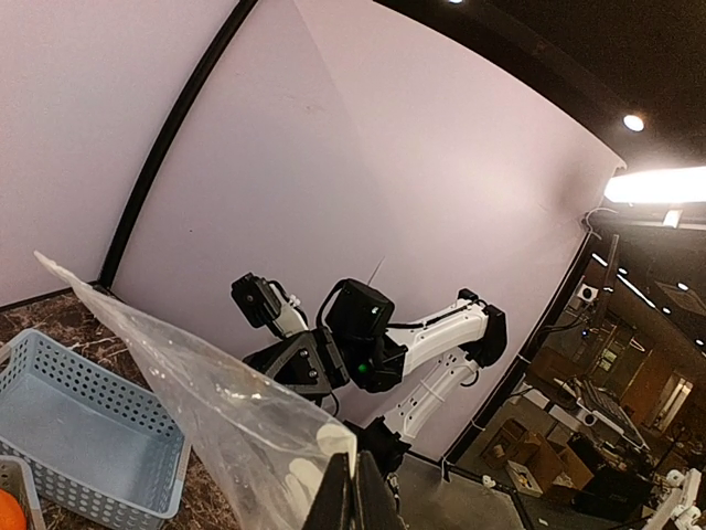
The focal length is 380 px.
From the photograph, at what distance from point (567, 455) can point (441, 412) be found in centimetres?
306.5

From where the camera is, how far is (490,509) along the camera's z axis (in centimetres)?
76.2

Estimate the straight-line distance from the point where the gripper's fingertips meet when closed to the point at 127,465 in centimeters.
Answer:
50.1

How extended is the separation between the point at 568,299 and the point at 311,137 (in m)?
0.71

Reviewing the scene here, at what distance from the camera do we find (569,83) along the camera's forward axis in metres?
2.11

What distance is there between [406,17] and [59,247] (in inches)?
37.03

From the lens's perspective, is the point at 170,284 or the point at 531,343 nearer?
the point at 531,343

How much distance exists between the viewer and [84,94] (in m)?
0.51

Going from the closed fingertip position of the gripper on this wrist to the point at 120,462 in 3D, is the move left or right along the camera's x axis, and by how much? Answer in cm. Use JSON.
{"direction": "left", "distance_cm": 31.5}

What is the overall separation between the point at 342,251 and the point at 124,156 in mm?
543

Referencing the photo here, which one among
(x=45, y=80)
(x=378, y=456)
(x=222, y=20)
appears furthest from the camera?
(x=222, y=20)

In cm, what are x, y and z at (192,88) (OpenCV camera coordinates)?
(-36.5, -43.0, 79.7)

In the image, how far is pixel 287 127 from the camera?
2.662ft

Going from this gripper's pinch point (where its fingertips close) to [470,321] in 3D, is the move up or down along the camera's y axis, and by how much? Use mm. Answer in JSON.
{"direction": "down", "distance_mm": 32}

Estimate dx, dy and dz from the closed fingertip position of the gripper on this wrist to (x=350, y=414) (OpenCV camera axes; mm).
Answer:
(14, 310, 793)

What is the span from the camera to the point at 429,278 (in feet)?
2.71

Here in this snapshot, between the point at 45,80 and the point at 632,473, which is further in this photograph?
the point at 632,473

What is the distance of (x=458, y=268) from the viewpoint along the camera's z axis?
0.82m

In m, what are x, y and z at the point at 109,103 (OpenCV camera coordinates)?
(-0.453, -0.316, 0.589)

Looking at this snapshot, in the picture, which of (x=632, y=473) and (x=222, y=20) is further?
(x=632, y=473)

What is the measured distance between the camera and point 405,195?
2.653 ft

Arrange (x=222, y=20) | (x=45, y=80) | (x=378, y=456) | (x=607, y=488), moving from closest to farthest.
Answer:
(x=45, y=80)
(x=378, y=456)
(x=222, y=20)
(x=607, y=488)

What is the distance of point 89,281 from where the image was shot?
81.6 centimetres

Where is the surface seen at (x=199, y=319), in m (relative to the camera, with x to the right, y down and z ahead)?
(-0.354, 0.129, 0.878)

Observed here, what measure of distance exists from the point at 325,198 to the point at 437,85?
1.196 feet

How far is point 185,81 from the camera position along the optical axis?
789 mm

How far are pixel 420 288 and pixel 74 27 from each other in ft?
2.77
